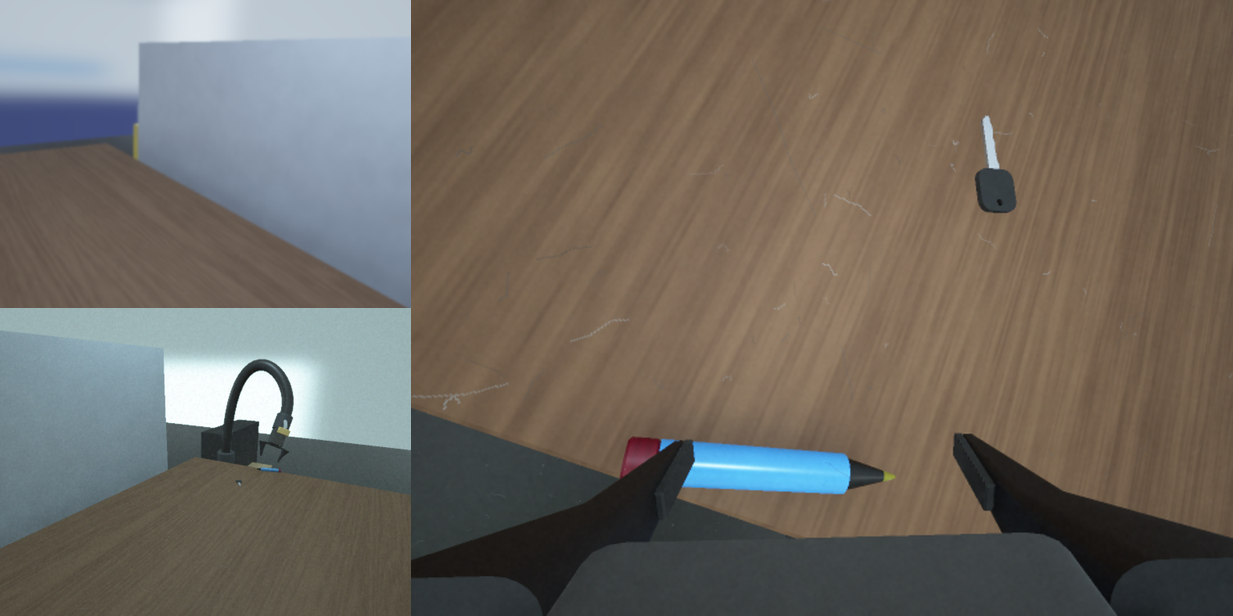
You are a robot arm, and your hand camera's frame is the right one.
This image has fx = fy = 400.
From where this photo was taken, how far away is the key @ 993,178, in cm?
22.3 cm
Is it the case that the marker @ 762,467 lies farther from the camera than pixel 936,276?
nope
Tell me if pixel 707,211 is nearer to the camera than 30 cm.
yep
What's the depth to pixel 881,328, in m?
0.191 m
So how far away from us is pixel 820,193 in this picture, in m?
0.188 m
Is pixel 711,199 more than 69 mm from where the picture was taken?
yep
